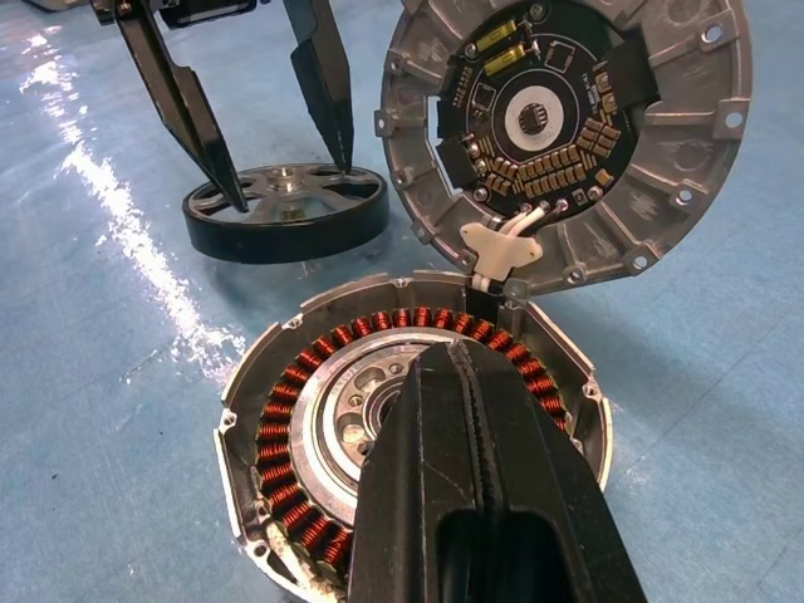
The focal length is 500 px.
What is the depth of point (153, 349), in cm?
19.2
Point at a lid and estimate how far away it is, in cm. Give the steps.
Pixel: (591, 118)
Edges: (385, 149), (736, 149)
Span in pixels = 736 - 385 = 351 px
Real span: about 9.2 cm
Distance from the camera = focal length * real span / span in pixels = 500 * 9.2 / 351 = 13.1 cm
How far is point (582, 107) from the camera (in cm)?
12.4
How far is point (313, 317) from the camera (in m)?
0.152
